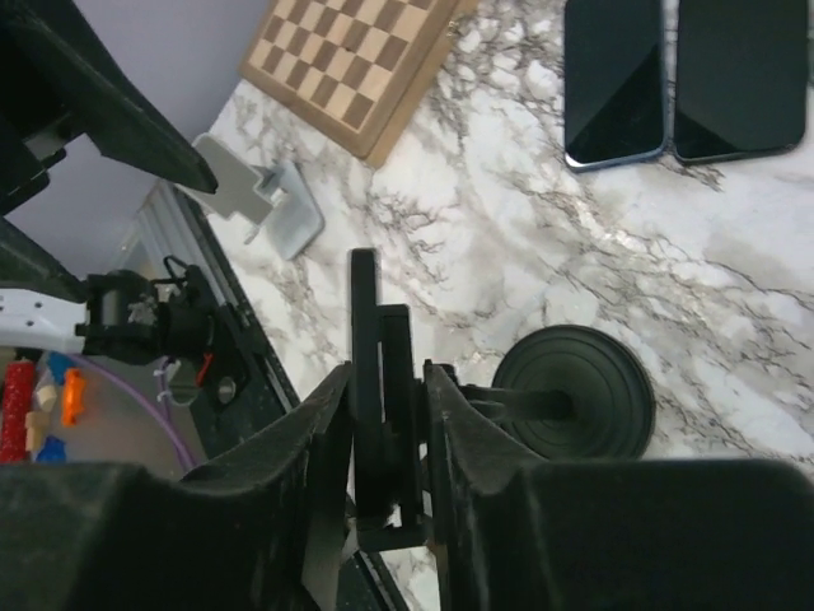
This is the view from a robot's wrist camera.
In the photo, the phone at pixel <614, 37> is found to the right of the gripper.
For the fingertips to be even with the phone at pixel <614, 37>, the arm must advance 0.303 m.
